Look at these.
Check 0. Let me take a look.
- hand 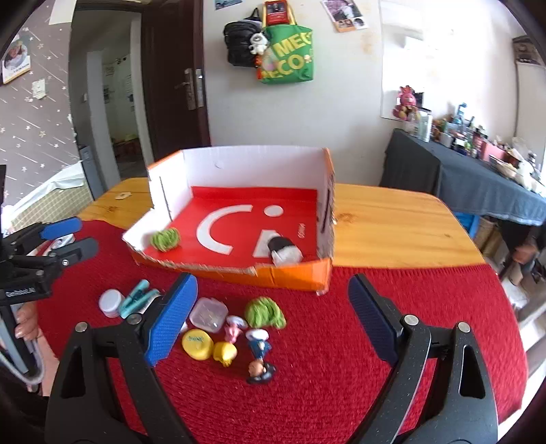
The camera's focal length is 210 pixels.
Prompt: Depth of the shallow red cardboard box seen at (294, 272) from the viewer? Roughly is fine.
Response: About 20 cm

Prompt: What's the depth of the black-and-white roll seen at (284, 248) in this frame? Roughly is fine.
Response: About 25 cm

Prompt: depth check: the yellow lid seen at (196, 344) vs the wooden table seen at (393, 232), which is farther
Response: The wooden table

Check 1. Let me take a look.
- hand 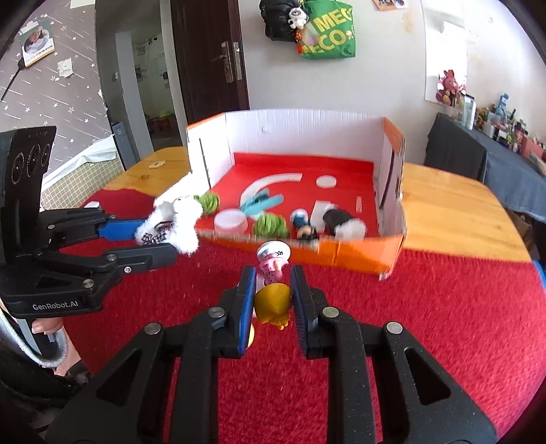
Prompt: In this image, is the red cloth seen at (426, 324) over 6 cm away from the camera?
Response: Yes

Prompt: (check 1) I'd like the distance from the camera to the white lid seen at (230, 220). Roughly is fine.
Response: About 24 cm

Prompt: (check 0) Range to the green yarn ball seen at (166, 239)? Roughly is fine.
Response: About 28 cm

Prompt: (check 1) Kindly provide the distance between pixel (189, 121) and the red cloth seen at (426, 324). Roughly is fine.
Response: About 193 cm

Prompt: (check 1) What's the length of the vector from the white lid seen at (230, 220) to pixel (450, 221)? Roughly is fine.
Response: About 32 cm

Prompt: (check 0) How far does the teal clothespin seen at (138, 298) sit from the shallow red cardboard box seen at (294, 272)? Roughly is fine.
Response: About 19 cm

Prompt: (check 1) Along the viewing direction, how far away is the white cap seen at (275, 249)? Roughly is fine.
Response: About 12 cm

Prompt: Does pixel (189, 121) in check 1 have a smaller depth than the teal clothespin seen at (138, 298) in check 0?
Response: No

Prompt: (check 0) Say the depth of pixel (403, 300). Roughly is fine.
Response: About 20 cm

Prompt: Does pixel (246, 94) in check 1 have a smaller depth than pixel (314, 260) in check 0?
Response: No

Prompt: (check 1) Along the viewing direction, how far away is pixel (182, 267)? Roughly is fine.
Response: About 22 cm

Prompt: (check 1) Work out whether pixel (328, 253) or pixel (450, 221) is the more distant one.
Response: Pixel (450, 221)

